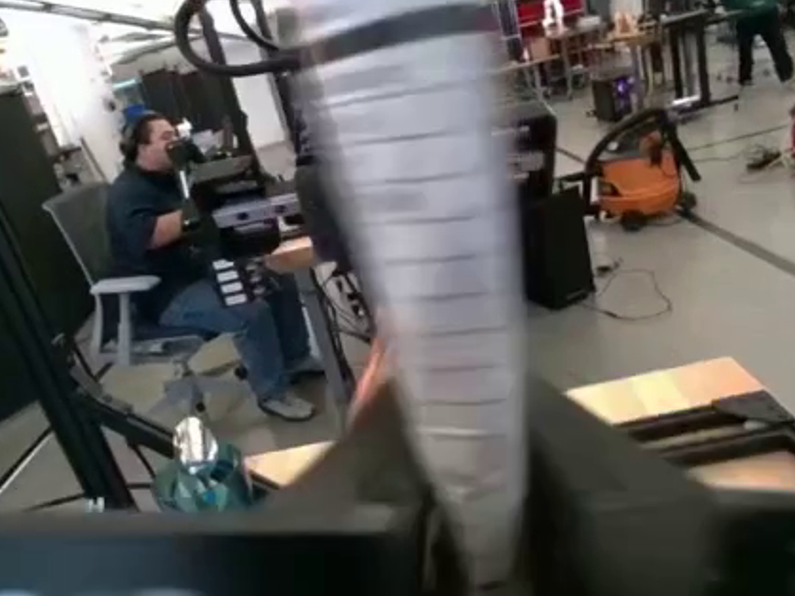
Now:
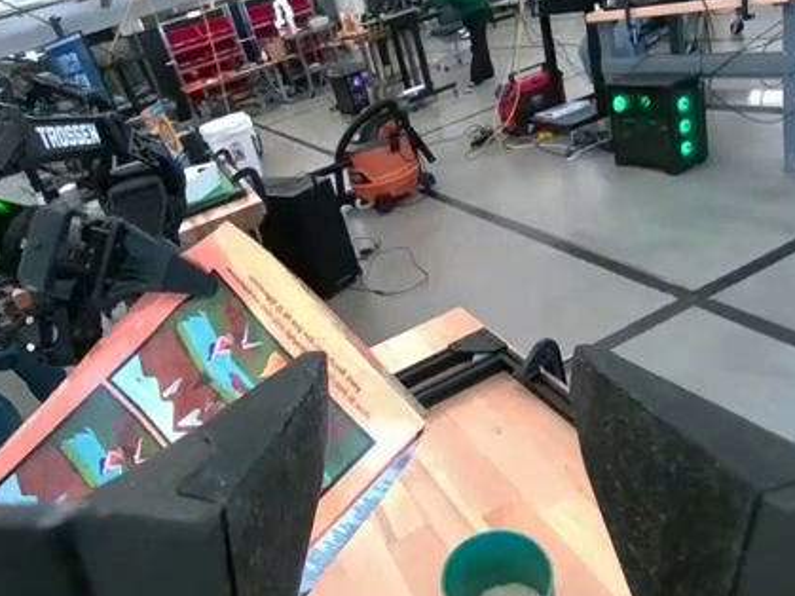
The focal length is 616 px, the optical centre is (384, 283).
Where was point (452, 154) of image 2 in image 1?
[722, 175]
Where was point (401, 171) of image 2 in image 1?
[658, 188]
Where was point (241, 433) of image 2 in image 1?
on the gripper
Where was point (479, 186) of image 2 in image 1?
[751, 216]
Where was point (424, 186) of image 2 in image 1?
[682, 208]
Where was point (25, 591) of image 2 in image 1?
on the gripper
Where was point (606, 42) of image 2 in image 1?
out of view
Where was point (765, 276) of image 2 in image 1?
out of view
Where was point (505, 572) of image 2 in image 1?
out of view
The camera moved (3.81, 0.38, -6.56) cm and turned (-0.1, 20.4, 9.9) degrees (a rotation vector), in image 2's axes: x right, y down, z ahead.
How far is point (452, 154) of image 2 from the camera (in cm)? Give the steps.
Match in image 1: (722, 175)
Lens distortion: small
Without the rotation = (722, 175) rotated by (0.1, -20.4, -9.9) degrees = (455, 153)
Shift in x = 455 - 452 = 3 px, too small to triangulate
Depth ≈ 521.1 cm
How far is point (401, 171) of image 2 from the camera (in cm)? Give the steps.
Match in image 1: (658, 188)
Lens distortion: small
Without the rotation = (658, 188) rotated by (0.1, -20.4, -9.9) degrees = (405, 171)
Shift in x = 405 - 401 = 4 px, too small to triangulate
Depth ≈ 434.2 cm
